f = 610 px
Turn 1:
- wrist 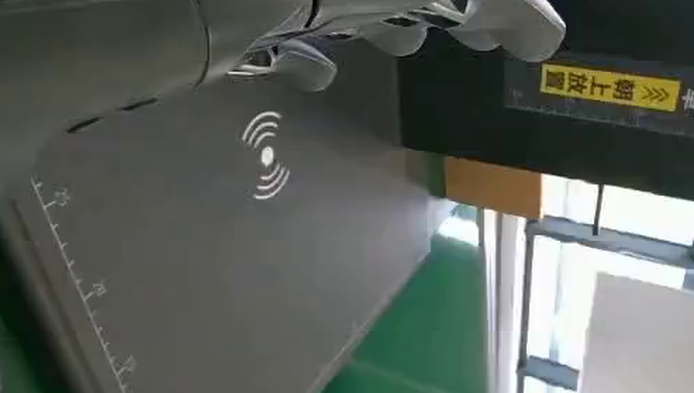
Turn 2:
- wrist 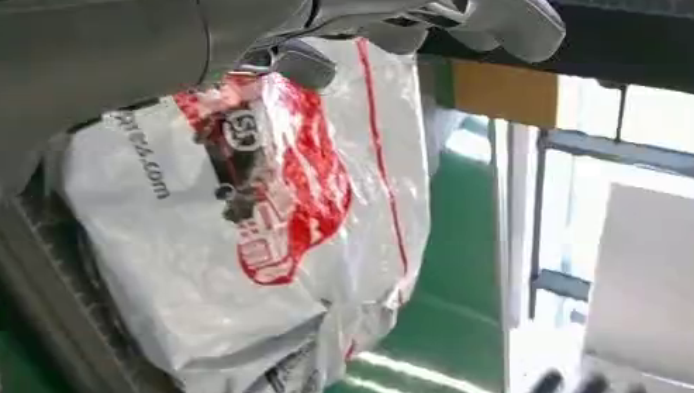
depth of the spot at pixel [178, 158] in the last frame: 0.22 meters
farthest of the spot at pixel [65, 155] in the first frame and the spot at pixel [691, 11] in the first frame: The spot at pixel [691, 11] in the first frame
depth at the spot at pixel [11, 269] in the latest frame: 0.24 meters
